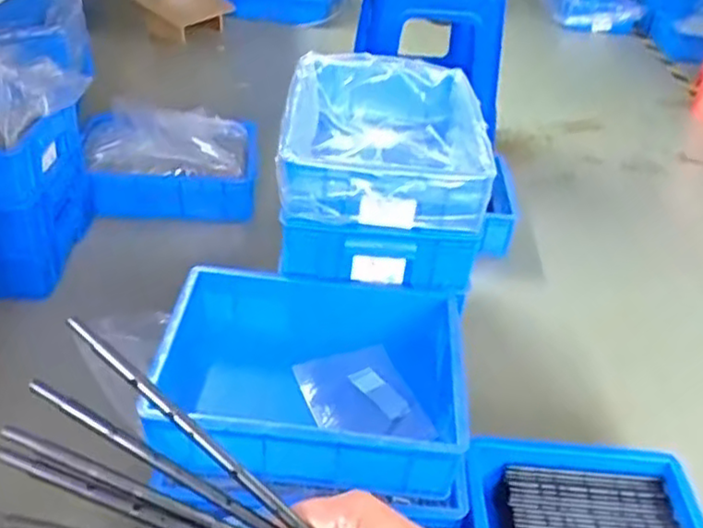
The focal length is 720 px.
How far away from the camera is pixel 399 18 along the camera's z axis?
72.86 inches

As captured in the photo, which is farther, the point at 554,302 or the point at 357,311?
the point at 554,302

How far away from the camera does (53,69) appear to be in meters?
1.340

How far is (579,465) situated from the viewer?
3.339 feet

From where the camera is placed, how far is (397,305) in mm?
1139

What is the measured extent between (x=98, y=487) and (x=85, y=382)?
74.8cm

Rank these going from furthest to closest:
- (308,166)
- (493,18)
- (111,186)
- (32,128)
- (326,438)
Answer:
(493,18) → (111,186) → (32,128) → (308,166) → (326,438)

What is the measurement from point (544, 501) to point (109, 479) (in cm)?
77.5

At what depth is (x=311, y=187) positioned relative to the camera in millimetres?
1049

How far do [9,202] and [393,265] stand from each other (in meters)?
0.664

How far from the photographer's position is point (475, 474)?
0.970m

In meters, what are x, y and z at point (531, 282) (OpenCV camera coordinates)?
(0.430, 0.043, 1.707)

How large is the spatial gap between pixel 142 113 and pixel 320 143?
1.789 feet

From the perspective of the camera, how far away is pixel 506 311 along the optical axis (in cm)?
176.6

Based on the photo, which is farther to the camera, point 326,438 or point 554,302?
point 554,302

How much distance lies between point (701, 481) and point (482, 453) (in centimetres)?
114.4

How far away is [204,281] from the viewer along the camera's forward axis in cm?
109.4

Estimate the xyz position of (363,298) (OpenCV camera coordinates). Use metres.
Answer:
(0.018, 0.055, 1.140)

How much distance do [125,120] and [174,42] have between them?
122.2 cm

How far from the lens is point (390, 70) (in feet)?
4.551

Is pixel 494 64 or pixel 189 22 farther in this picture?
pixel 189 22

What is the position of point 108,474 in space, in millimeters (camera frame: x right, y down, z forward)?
(-114, 99, 335)

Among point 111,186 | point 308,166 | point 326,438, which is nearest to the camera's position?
point 326,438
